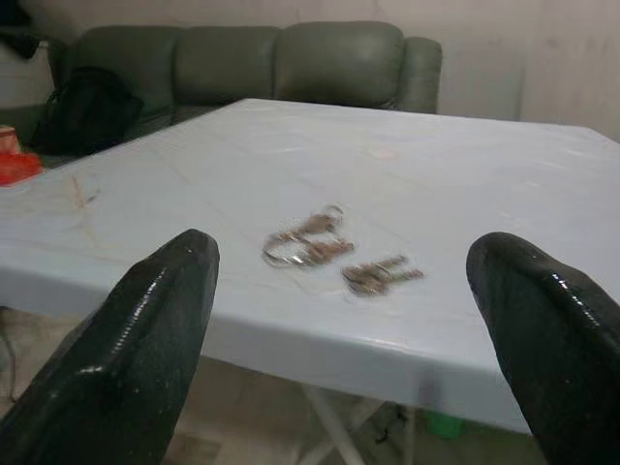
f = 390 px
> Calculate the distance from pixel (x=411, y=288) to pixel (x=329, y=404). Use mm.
approx. 331 mm
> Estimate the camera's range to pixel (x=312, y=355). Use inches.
approx. 8.7 in
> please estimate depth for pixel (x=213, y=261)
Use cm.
approx. 9.9 cm
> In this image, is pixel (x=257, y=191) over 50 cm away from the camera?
no
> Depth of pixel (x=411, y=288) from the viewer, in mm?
approx. 263 mm
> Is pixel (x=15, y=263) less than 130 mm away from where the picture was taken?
no
